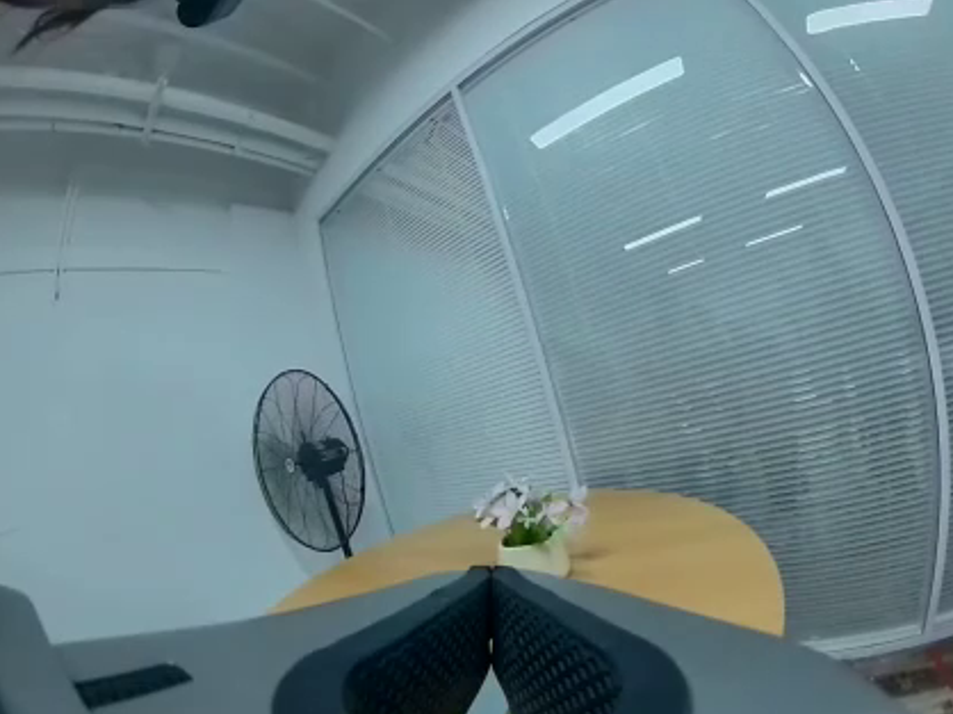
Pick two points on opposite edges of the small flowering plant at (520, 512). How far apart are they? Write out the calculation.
Physical size ≈ 19.4 cm
Opposite edges: (475, 512), (587, 512)
Size in the image = 587 - 475 = 112 px
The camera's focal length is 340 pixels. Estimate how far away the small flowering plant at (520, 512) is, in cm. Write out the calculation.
Depth = focal length × physical size / size in the image = 340 × 19.4 / 112 = 58.9 cm
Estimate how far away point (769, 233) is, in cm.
69.5
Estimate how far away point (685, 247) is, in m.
0.826
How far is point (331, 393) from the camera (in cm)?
133.4
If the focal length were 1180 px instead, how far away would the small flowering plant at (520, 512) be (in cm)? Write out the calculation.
Depth = focal length × physical size / size in the image = 1180 × 19.4 / 112 = 204.4 cm
